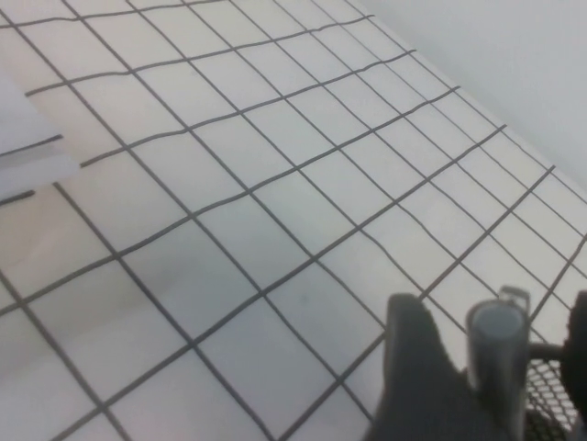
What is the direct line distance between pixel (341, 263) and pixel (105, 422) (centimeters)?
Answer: 13.0cm
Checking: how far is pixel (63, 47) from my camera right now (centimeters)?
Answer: 29.5cm
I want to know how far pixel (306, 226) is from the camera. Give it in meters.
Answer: 0.275m
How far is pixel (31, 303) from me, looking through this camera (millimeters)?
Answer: 197mm
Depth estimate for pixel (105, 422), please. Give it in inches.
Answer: 7.2in
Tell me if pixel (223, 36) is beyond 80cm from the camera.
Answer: no
